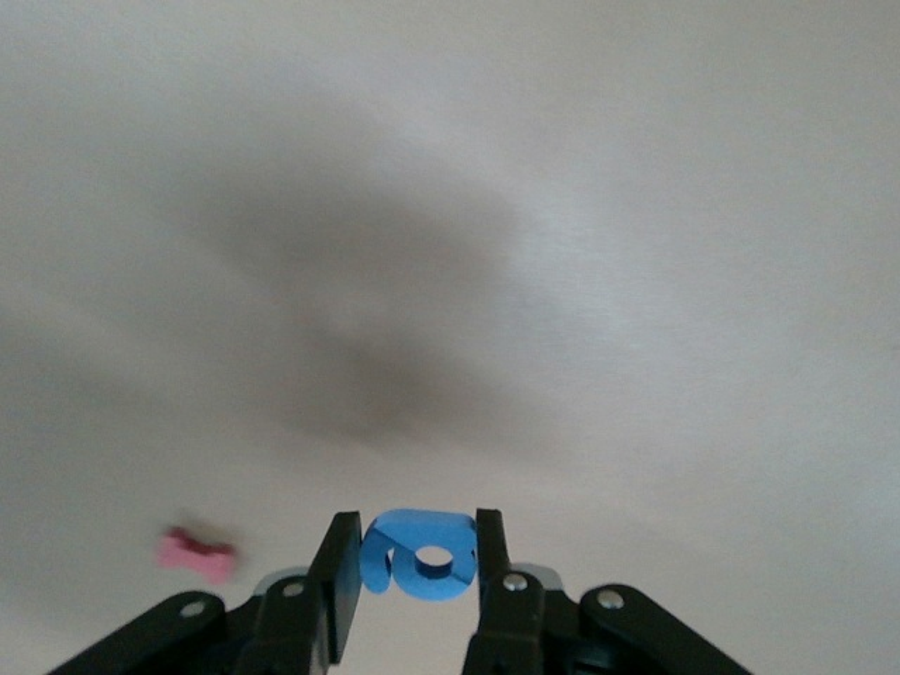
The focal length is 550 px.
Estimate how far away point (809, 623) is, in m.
0.253
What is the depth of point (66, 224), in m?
0.215
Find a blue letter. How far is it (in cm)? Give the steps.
Position in the image: (414, 554)
Endpoints: (414, 598), (423, 511)
Apparent span = √((423 − 414)² + (598 − 511)²) = 87 px
True span ≈ 2.4 cm
Distance from the camera = focal length × true span ÷ apparent span = 550 × 2.4 ÷ 87 = 15.2 cm
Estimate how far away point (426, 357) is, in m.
0.228
